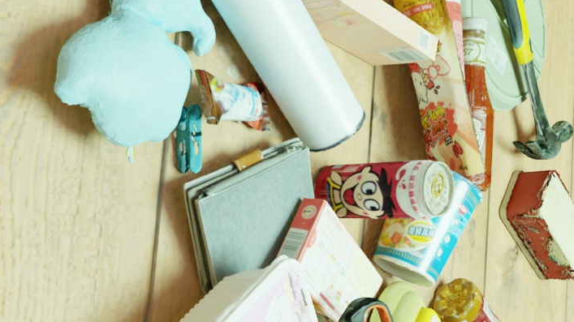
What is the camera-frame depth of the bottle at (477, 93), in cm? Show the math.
Edge pixels: (475, 17), (483, 190)
True span across the view ≈ 20.6 cm
Span in pixels = sqrt((483 - 475)^2 + (190 - 17)^2) = 173 px
Focal length ≈ 740 px
Distance from the camera = focal length * true span / span in pixels = 740 * 20.6 / 173 = 88.1 cm
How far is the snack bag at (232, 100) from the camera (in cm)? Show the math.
Edge pixels: (195, 70), (269, 128)
True span across the view ≈ 7.8 cm
Span in pixels = sqrt((269 - 195)^2 + (128 - 70)^2) = 94 px
Distance from the camera = focal length * true span / span in pixels = 740 * 7.8 / 94 = 61.4 cm
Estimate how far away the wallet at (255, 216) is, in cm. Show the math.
Edge pixels: (191, 238), (313, 186)
True span across the view ≈ 11.4 cm
Span in pixels = sqrt((313 - 191)^2 + (238 - 186)^2) = 133 px
Distance from the camera = focal length * true span / span in pixels = 740 * 11.4 / 133 = 63.4 cm
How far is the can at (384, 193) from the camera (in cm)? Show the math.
Edge pixels: (314, 189), (453, 189)
True span across the view ≈ 13.0 cm
Span in pixels = 453 - 314 = 139 px
Distance from the camera = focal length * true span / span in pixels = 740 * 13.0 / 139 = 69.2 cm
